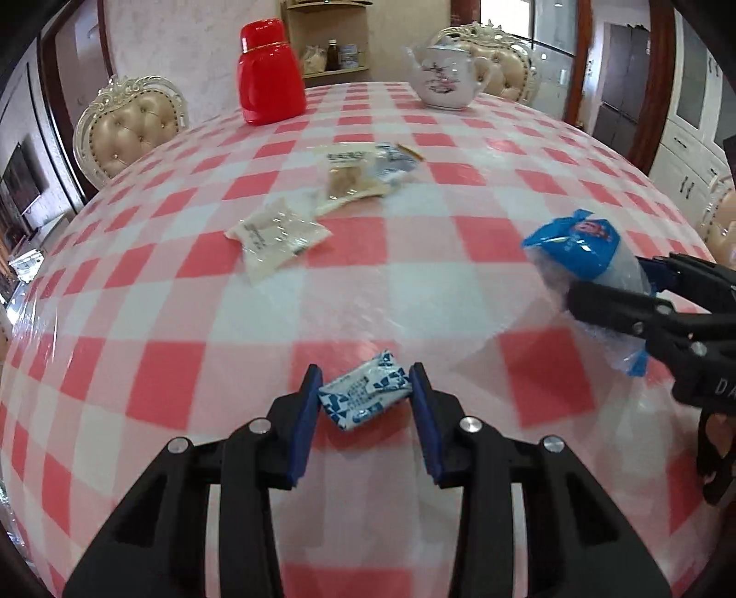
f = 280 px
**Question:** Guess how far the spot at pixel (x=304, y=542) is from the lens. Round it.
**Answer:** 0.09m

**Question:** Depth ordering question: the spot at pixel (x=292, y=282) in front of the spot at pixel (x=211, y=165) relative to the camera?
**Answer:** yes

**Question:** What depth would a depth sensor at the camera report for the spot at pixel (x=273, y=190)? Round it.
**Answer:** 0.26m

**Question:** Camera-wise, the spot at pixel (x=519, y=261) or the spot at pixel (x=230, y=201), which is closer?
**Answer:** the spot at pixel (x=519, y=261)

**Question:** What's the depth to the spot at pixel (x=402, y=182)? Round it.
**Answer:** 0.26m

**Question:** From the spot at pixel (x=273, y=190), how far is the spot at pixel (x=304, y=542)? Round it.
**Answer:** 0.29m

